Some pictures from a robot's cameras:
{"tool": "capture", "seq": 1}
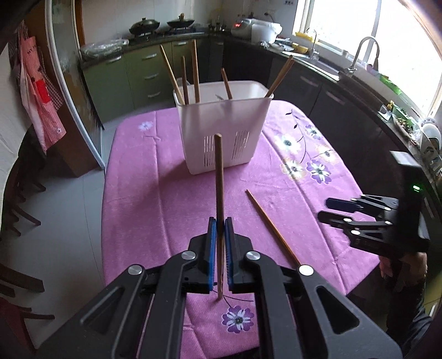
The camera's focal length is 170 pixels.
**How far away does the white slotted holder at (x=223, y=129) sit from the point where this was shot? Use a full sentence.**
Along the camera's viewing axis, the white slotted holder at (x=223, y=129) is 25.8cm out.

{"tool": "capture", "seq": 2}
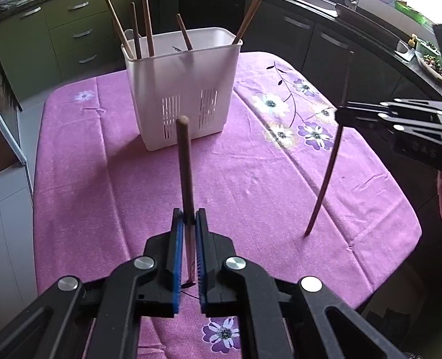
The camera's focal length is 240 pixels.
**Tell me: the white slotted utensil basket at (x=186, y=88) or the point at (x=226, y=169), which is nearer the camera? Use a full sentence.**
Looking at the white slotted utensil basket at (x=186, y=88) and the point at (x=226, y=169), the camera sits closer to the white slotted utensil basket at (x=186, y=88).

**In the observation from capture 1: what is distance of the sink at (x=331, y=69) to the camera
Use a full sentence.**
The z-distance from the camera to the sink at (x=331, y=69) is 87.1cm.

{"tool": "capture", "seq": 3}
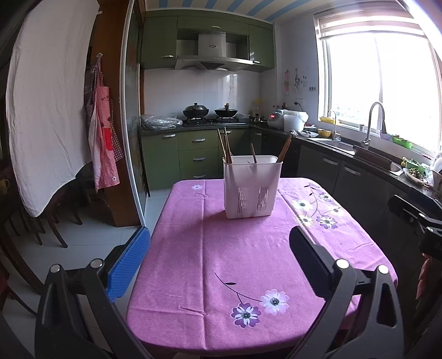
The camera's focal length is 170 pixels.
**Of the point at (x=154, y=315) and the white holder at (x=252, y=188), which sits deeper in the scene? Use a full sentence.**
Out of the point at (x=154, y=315) and the white holder at (x=252, y=188), the one further from the camera is the white holder at (x=252, y=188).

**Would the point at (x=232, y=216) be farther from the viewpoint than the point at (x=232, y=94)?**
No

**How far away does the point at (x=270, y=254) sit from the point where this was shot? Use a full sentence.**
In camera coordinates, the point at (x=270, y=254) has a depth of 33.8cm.

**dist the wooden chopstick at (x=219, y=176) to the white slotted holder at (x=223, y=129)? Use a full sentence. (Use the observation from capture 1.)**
The distance from the wooden chopstick at (x=219, y=176) to the white slotted holder at (x=223, y=129) is 17.0cm.

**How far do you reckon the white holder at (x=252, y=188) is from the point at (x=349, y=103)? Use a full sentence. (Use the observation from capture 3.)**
The real-world distance between the white holder at (x=252, y=188) and the point at (x=349, y=103) is approximately 173.2cm.

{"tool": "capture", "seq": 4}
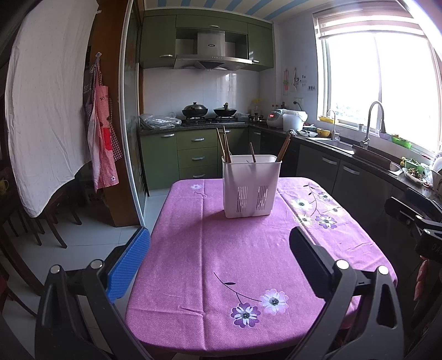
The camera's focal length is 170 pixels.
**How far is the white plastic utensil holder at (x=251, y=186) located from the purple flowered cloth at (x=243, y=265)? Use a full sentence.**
The distance from the white plastic utensil holder at (x=251, y=186) to the purple flowered cloth at (x=243, y=265) is 19.4cm.

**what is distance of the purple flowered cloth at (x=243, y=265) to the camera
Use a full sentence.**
The purple flowered cloth at (x=243, y=265) sits 31.4cm from the camera.

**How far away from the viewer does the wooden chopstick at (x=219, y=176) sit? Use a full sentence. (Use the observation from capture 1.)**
The distance between the lens and the wooden chopstick at (x=219, y=176) is 10.7cm.

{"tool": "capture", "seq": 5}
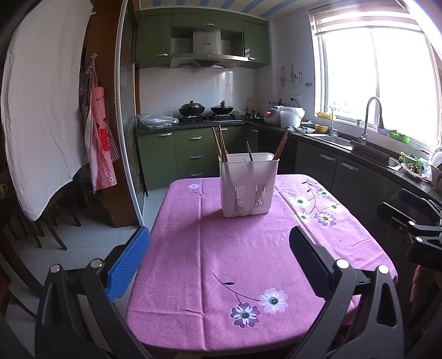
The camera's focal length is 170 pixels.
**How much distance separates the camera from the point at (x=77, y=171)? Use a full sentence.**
From the viewpoint of this photo, the point at (x=77, y=171) is 88.9cm away.

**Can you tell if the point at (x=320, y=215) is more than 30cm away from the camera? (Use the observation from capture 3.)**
Yes

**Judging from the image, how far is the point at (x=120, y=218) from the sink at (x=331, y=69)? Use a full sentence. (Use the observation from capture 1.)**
Taking depth into account, the point at (x=120, y=218) and the sink at (x=331, y=69) are 151.7cm apart.

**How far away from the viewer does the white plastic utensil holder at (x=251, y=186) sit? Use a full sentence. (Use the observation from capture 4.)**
The distance between the lens and the white plastic utensil holder at (x=251, y=186) is 42.2cm.

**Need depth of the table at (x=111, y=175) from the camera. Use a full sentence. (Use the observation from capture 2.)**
The camera sees the table at (x=111, y=175) at a depth of 32.6cm.

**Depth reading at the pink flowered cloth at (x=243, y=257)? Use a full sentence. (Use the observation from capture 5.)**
The estimated depth of the pink flowered cloth at (x=243, y=257) from the camera is 33.4cm.

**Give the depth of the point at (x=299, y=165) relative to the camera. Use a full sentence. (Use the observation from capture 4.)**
By my estimate, the point at (x=299, y=165) is 129.4cm from the camera.

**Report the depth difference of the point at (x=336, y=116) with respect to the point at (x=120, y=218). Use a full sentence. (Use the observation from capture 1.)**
Compared with the point at (x=120, y=218), the point at (x=336, y=116) is farther from the lens by 45.2cm.

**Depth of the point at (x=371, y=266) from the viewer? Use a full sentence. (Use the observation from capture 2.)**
The depth of the point at (x=371, y=266) is 29.3cm.

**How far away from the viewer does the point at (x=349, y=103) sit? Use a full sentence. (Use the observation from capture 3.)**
The picture puts the point at (x=349, y=103) at a depth of 124.8cm.

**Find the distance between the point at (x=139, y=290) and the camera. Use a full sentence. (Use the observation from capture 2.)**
The camera sees the point at (x=139, y=290) at a depth of 7.2cm.

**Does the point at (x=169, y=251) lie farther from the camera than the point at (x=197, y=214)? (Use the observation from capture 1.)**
No

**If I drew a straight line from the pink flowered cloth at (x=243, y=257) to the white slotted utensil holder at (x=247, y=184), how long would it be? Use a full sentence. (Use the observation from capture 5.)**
A straight line from the pink flowered cloth at (x=243, y=257) to the white slotted utensil holder at (x=247, y=184) would be 17.6cm long.

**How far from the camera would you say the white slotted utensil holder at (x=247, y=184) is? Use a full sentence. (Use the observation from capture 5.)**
The camera depth at the white slotted utensil holder at (x=247, y=184) is 41.7cm.

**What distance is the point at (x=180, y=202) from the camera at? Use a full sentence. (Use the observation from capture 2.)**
Measured from the camera, the point at (x=180, y=202) is 31.8cm away.

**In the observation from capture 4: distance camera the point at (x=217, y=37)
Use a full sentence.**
The range from the camera to the point at (x=217, y=37) is 162.7cm.

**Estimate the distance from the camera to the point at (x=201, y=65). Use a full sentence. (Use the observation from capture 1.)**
From where the picture was taken, the point at (x=201, y=65) is about 153.4cm away.

